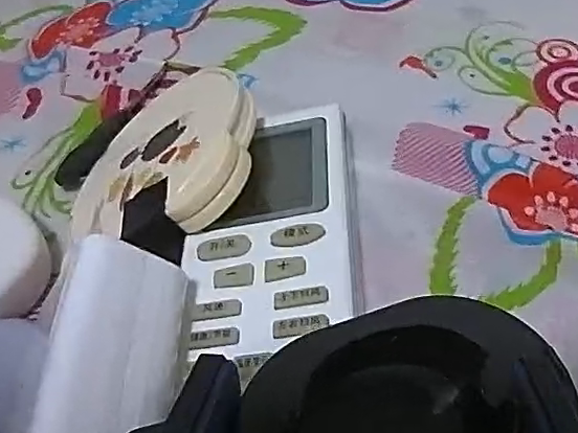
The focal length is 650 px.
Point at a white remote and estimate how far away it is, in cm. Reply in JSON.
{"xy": [274, 269], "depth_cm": 15.0}
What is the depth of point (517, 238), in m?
0.169
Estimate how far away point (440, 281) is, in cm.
16.4
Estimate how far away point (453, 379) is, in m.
0.121
